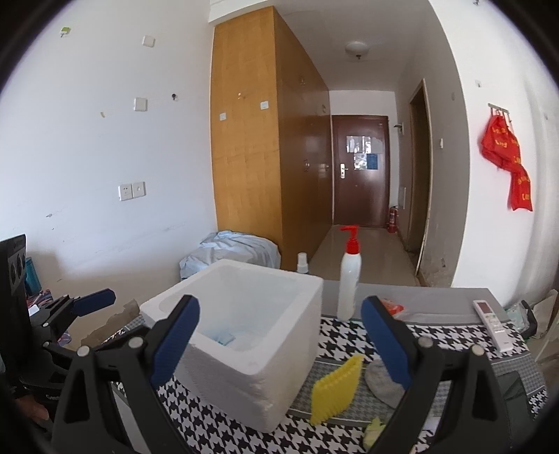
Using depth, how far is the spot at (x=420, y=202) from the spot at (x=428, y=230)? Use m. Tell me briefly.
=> Best guess: 0.75 metres.
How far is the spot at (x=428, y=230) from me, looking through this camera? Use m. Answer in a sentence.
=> It's roughly 1.70 metres from the lens.
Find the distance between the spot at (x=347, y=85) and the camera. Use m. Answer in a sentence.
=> That's 2.84 metres.
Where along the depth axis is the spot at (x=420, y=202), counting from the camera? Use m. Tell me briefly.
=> 2.25 metres from the camera.
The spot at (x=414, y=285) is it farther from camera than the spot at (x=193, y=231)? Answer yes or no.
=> Yes
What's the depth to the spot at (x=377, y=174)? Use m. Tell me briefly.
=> Roughly 3.35 metres from the viewpoint.
